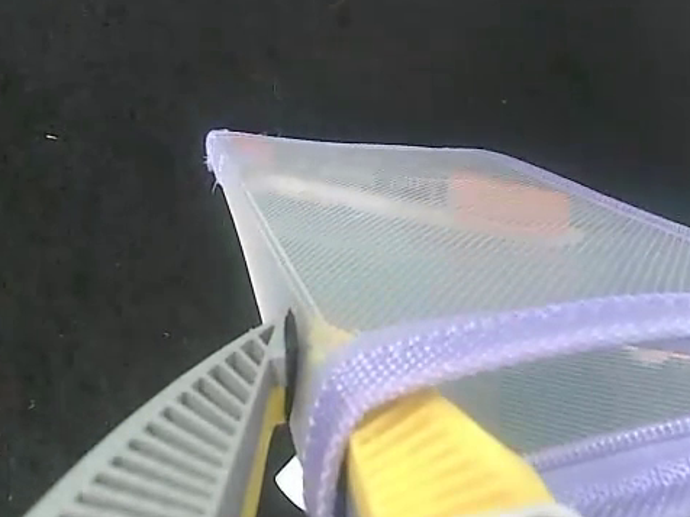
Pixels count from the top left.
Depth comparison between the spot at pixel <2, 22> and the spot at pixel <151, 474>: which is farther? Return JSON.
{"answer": "spot at pixel <2, 22>"}
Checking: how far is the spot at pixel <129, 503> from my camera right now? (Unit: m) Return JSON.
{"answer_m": 0.086}
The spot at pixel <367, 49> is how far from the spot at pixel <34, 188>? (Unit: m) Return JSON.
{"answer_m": 0.156}
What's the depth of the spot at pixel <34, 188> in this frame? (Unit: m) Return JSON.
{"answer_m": 0.278}
